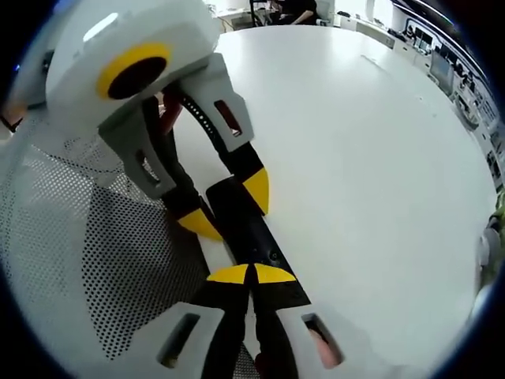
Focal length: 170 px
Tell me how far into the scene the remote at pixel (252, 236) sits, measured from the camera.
The distance between the lens and the remote at pixel (252, 236) is 152 mm.
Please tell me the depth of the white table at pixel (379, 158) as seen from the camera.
The white table at pixel (379, 158) sits 169 mm from the camera.
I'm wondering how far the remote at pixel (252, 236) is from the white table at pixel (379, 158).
The white table at pixel (379, 158) and the remote at pixel (252, 236) are 191 mm apart.
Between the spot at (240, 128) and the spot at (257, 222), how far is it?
Straight-line distance, the spot at (257, 222) to the spot at (240, 128): 88 mm.
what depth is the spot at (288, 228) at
Along the camera's viewing axis, the spot at (288, 228) is 155 mm out.
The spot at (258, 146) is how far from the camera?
The spot at (258, 146) sits 197 mm from the camera.
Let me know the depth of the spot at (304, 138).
The spot at (304, 138) appears at a camera distance of 194 mm.
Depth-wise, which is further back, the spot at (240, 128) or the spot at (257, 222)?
Measured from the camera, the farther of the spot at (240, 128) and the spot at (257, 222) is the spot at (257, 222).
